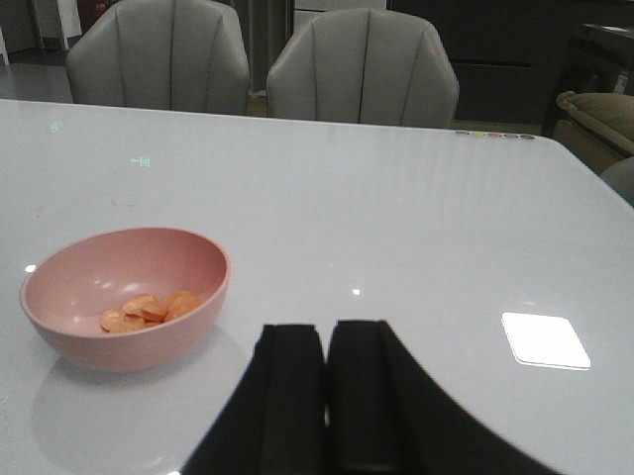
Query: Say the depth of the surface at 314,81. (in centimeters)
Result: 127.3 centimetres
Query: Based on this photo, what's the distance between the surface at 128,237 and the surface at 290,49? (in centimeters)
Result: 96.5 centimetres
Query: How far away does the surface at 219,334 sit from the point where this was shot? (in centimeters)
Result: 37.1 centimetres
Query: Which is further off, the surface at 226,424 or the surface at 253,346?
Result: The surface at 253,346
Query: Is the surface at 128,237 further back in the scene than the surface at 290,49?
Result: No
Query: How far back from the lens is the surface at 336,219? (in centimeters)
Result: 55.6 centimetres
Query: what is distance between the surface at 226,424 and the surface at 336,219
(in centimeters)
Result: 47.6 centimetres
